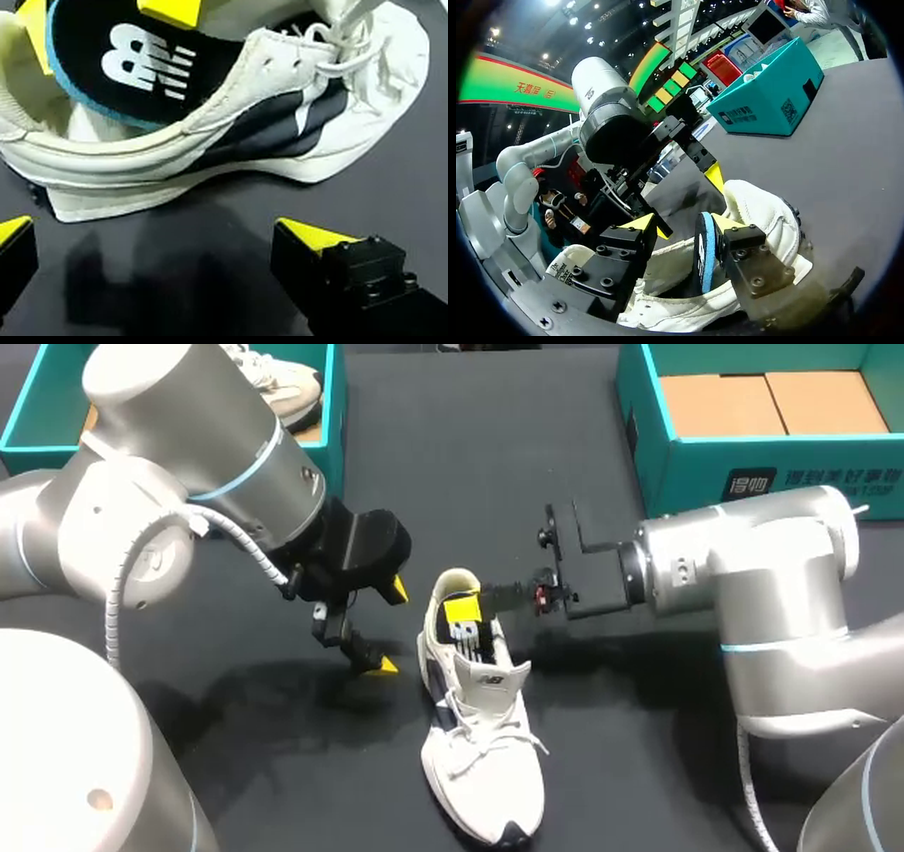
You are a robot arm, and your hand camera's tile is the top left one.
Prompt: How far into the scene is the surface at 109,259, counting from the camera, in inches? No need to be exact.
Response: 7 in from the camera.

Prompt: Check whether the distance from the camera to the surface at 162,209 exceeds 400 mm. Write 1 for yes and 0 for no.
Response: 0

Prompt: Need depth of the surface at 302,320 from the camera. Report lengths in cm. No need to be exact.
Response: Estimated at 19 cm.

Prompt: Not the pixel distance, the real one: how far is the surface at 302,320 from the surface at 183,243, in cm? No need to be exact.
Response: It's about 9 cm.

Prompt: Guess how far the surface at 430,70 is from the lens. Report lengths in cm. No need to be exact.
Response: Estimated at 28 cm.

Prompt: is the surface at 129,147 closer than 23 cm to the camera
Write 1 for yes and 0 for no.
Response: 1

